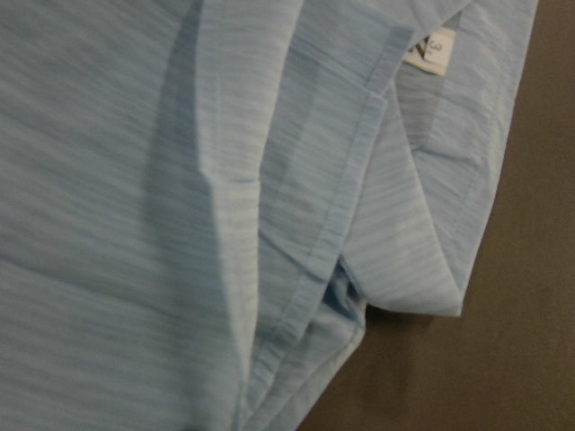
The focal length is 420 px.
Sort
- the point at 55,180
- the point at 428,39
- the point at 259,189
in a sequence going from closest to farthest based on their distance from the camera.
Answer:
the point at 55,180 < the point at 259,189 < the point at 428,39

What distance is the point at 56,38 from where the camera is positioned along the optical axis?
13.5 cm

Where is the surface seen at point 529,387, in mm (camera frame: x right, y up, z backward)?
(109, -78, -187)

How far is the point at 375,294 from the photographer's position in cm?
15.3

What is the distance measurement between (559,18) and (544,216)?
107 mm

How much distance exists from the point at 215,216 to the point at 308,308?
0.047 m

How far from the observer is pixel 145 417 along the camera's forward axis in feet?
0.442

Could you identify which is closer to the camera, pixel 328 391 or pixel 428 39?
pixel 328 391

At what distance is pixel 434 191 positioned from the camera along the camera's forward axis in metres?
0.177

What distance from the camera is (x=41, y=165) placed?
131 millimetres

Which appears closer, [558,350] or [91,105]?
[91,105]

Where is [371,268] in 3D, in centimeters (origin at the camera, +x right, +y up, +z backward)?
(3.1, -2.0, -15.4)

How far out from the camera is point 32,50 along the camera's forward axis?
133mm

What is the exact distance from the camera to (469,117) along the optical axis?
18.7 centimetres

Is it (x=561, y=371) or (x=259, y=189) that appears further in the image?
(x=561, y=371)

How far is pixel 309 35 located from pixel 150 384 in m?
0.141

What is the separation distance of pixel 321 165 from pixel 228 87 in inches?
1.77

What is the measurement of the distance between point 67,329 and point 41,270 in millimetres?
20

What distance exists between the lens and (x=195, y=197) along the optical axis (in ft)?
0.477

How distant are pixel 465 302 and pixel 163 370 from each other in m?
0.128

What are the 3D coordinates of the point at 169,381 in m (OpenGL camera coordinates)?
(-0.040, -0.055, -0.138)

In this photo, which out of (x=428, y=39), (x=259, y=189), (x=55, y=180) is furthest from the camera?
(x=428, y=39)

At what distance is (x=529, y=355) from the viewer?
0.619ft
